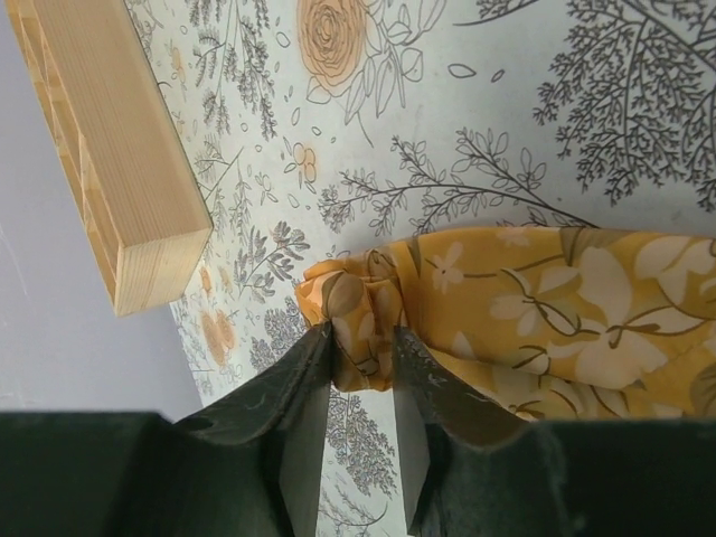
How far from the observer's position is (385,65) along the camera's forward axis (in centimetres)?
14.0

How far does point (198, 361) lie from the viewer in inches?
17.39

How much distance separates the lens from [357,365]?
0.461 feet

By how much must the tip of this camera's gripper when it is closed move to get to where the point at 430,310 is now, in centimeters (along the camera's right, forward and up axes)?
(2.0, -1.3, 0.8)

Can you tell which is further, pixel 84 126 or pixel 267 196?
pixel 84 126

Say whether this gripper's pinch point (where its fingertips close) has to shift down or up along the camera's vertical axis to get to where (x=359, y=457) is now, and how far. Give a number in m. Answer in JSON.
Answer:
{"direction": "down", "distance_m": 0.068}

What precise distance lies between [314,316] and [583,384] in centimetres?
7.9

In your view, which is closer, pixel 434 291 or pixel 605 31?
pixel 605 31

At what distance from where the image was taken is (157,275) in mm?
344

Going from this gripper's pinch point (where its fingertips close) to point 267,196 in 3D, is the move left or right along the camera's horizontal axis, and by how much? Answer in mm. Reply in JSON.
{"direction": "left", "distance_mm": 42}

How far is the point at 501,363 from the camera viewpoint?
12.1 centimetres

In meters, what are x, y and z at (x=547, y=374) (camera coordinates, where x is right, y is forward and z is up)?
(0.045, 0.112, -0.025)

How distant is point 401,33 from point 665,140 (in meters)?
0.076

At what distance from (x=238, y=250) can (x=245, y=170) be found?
54 millimetres

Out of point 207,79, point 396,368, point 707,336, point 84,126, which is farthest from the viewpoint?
point 84,126

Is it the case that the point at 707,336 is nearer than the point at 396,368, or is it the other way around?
the point at 707,336

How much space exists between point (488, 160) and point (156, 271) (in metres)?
0.274

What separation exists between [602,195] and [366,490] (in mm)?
183

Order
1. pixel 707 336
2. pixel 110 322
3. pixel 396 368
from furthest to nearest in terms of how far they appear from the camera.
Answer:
pixel 110 322
pixel 396 368
pixel 707 336

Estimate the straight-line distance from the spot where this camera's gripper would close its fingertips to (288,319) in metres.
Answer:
0.105

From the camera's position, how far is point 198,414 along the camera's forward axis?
7.9 centimetres

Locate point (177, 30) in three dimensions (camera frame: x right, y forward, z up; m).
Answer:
(-0.098, 0.263, 0.129)

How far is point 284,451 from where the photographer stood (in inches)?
2.57

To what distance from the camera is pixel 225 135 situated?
9.75 inches

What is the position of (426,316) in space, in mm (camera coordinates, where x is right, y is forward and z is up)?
(20, 137, -14)

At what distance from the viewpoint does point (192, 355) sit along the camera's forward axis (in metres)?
0.452

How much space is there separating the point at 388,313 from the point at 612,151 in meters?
0.073
